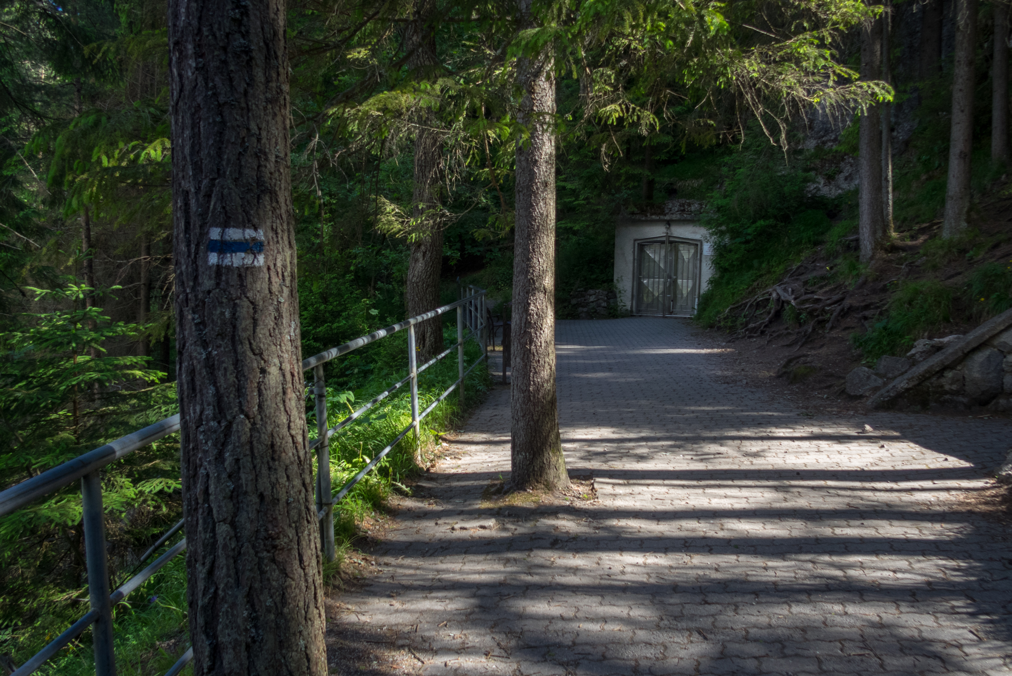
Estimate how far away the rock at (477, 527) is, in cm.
483.6
